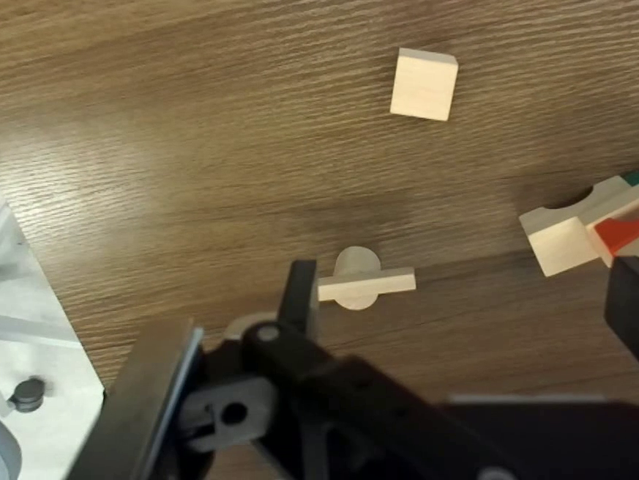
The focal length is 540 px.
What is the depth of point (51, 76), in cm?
32.2
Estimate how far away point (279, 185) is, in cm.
33.5
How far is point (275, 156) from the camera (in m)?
0.328
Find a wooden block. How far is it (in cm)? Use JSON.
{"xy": [427, 70], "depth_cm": 27.4}
